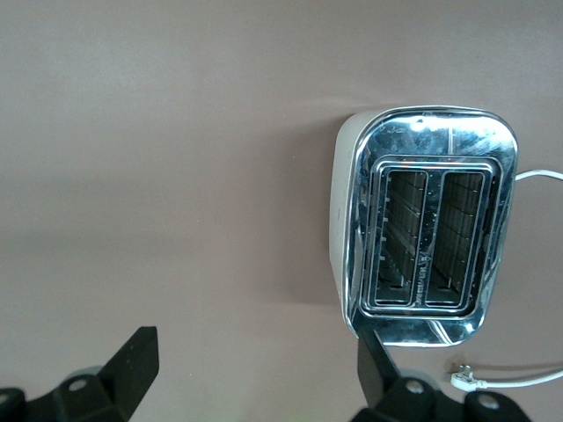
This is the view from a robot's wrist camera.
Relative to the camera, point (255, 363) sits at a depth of 59.2 centimetres.
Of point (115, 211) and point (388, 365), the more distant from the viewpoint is point (115, 211).
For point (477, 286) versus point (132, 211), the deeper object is point (132, 211).
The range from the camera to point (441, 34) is 44.4 centimetres.
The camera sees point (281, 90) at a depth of 46.8 centimetres.
